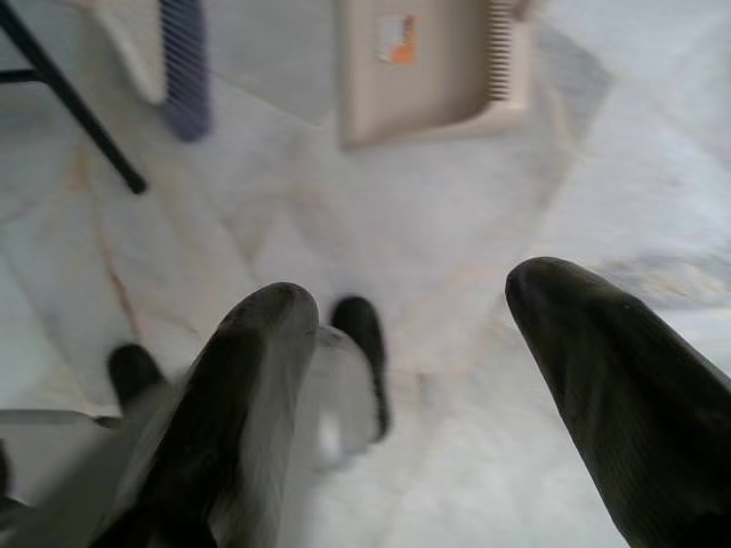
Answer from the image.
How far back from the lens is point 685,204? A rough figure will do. Roughly 60 cm.
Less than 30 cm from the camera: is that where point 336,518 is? No.
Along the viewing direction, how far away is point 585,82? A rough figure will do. I'd estimate 60 cm.
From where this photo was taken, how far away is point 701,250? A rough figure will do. 60 cm.
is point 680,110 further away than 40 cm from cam Yes.
